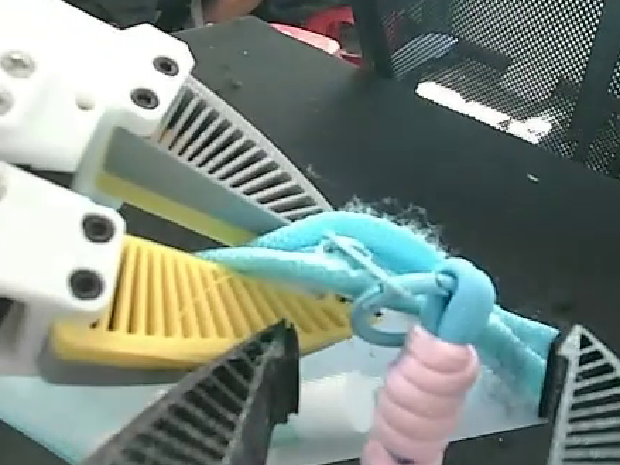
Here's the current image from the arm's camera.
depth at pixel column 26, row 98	4.4 inches.
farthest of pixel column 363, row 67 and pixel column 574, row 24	Pixel column 363, row 67.
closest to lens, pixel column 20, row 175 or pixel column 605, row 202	Pixel column 20, row 175.
